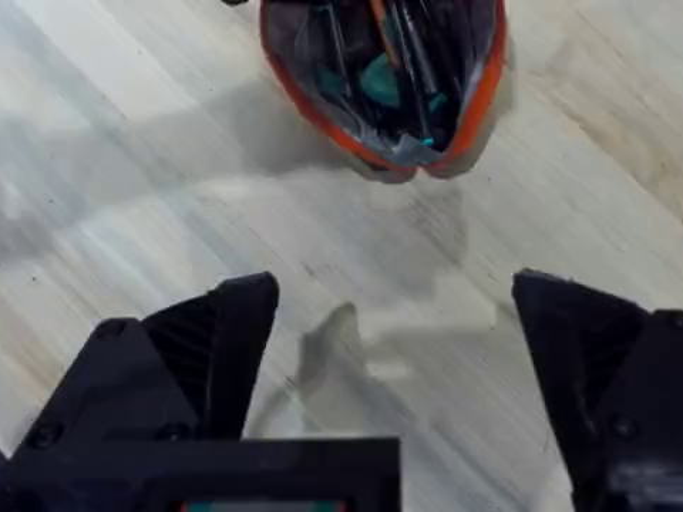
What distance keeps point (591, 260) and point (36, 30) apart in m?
0.44

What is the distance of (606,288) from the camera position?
1.147 ft

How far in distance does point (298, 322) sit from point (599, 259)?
217 mm

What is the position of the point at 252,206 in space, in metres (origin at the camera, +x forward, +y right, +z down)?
(0.383, -0.063, -0.036)

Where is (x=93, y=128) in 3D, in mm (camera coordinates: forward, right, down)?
(401, -181, -94)

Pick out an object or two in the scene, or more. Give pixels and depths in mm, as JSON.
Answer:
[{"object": "pens", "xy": [407, 50], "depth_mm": 343}]

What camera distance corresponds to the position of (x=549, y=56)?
36.8 cm

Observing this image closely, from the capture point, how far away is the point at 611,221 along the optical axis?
13.89 inches

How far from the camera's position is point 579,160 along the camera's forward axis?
14.14 inches

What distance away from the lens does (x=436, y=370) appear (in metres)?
0.36

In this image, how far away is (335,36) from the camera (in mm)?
349

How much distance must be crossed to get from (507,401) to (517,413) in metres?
0.01

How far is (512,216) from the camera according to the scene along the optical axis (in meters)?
0.36

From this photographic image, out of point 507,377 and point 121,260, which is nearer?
point 507,377

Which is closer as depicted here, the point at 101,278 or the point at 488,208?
the point at 488,208

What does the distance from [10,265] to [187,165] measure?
0.14 meters

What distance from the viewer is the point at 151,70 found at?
0.40m

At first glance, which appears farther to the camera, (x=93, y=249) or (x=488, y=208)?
(x=93, y=249)
